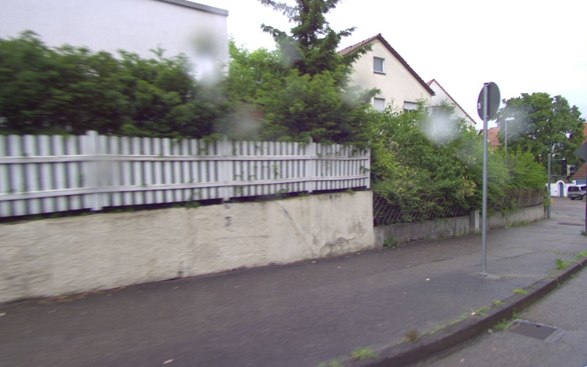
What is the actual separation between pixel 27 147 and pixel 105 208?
1101 mm

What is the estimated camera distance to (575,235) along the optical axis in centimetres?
1172

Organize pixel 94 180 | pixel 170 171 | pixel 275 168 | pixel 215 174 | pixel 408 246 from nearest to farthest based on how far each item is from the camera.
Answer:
pixel 94 180 < pixel 170 171 < pixel 215 174 < pixel 275 168 < pixel 408 246

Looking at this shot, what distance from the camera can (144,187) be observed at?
4920mm

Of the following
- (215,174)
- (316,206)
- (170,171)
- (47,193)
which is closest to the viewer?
(47,193)

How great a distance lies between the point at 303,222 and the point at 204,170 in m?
2.09

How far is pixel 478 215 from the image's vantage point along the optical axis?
11549 millimetres

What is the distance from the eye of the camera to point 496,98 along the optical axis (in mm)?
5846

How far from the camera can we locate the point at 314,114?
289 inches

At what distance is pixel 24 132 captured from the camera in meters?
4.33

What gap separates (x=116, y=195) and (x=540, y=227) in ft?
47.7

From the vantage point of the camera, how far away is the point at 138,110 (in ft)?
17.4

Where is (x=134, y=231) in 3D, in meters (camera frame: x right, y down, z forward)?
(-2.07, 0.60, 4.82)

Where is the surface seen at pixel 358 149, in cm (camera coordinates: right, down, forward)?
(135, -68, 771)

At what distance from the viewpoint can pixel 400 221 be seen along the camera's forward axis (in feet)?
29.2

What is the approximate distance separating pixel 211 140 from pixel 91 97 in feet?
5.28

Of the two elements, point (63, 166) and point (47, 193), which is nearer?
point (47, 193)

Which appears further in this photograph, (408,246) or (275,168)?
(408,246)

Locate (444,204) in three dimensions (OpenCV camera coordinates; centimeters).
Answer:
(430, 58, 1059)

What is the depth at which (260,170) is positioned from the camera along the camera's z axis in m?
6.12

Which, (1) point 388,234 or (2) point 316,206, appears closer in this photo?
(2) point 316,206

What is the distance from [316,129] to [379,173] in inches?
123

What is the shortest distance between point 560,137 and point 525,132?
5281mm
